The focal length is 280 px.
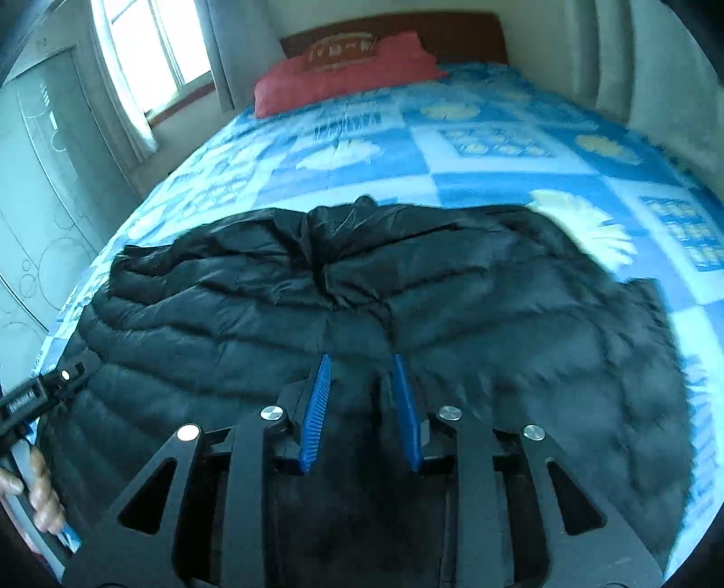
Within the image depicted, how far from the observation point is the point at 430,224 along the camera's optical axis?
191mm

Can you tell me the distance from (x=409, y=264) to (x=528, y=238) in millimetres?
96

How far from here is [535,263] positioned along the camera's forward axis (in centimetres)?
16.2

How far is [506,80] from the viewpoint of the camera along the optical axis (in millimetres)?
734

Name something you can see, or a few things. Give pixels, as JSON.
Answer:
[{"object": "wooden headboard", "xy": [393, 27]}, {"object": "window", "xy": [139, 50]}]

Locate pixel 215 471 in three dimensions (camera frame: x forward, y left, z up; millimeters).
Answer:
(57, 39, -47)

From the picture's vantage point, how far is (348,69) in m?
0.795

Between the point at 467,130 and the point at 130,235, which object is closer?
the point at 467,130

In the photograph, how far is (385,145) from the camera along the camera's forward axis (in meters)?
0.391

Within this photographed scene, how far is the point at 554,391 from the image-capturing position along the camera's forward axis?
11.3 centimetres

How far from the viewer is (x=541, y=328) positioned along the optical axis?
0.447ft

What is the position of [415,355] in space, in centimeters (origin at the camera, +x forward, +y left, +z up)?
(14.6, -2.9, -3.3)

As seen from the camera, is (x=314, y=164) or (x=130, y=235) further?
(x=130, y=235)

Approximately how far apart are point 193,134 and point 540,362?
1.985 meters

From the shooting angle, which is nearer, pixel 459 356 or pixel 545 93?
pixel 459 356

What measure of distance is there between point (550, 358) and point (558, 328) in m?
0.021

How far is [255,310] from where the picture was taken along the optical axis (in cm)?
17.7

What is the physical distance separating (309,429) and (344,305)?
0.350 feet
